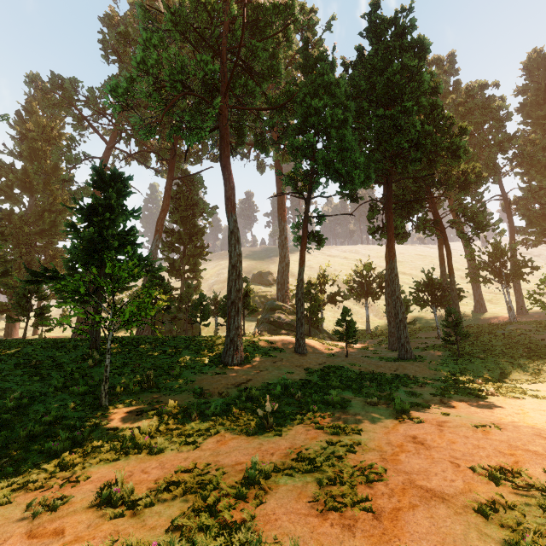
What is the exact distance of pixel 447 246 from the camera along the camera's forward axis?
1022 inches

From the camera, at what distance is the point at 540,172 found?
32.9 meters

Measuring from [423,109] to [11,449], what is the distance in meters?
29.3

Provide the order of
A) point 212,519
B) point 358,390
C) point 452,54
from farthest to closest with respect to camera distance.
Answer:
point 452,54, point 358,390, point 212,519

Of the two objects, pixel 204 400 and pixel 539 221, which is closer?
pixel 204 400

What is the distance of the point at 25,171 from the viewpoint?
125ft

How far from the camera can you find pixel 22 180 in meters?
38.7

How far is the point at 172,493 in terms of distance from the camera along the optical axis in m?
4.96

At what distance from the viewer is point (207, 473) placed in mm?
5676

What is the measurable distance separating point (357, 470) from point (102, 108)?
163 ft

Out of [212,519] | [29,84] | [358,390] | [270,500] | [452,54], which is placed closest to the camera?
[212,519]

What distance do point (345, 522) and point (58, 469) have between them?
6478 mm

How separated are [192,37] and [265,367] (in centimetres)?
2399

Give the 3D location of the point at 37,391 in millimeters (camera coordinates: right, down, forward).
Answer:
(-9094, 4572, 10562)

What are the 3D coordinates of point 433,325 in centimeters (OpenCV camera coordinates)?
(2012, 656, 3416)

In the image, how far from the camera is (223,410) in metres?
9.55

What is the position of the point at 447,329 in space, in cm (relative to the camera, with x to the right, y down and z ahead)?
(1906, 620, 2983)

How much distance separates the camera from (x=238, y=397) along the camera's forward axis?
10969mm

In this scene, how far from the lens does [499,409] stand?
10391 millimetres

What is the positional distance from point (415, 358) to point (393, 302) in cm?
430

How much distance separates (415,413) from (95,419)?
1039 centimetres
